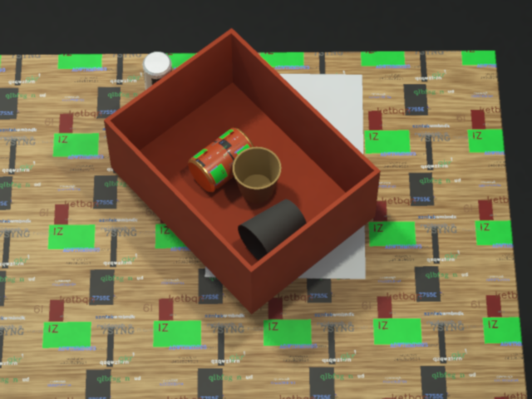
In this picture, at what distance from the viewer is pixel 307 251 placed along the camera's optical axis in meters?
3.02

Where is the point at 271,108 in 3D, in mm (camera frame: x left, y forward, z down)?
(-10, 3207, -170)

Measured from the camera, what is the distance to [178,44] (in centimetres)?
433.6

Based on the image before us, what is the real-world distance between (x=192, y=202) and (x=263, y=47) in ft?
4.08

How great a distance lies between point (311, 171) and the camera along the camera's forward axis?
3190 millimetres

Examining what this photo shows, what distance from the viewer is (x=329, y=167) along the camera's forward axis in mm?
3156

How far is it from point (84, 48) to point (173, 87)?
1247mm

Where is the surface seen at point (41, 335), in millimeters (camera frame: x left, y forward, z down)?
(396, 3033, 240)

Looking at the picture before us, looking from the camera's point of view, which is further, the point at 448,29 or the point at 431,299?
the point at 448,29

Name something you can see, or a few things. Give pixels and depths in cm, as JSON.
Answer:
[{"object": "cup", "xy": [257, 173], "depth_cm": 318.0}]

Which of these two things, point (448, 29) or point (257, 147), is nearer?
point (257, 147)

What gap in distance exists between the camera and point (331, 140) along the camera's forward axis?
3.07 meters

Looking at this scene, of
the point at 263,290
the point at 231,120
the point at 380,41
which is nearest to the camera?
the point at 263,290

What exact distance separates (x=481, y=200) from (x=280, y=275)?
0.42 m

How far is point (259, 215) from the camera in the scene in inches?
120.51

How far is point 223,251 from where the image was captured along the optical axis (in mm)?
2958

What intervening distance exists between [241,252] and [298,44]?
4.352 feet

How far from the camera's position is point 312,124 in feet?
10.16
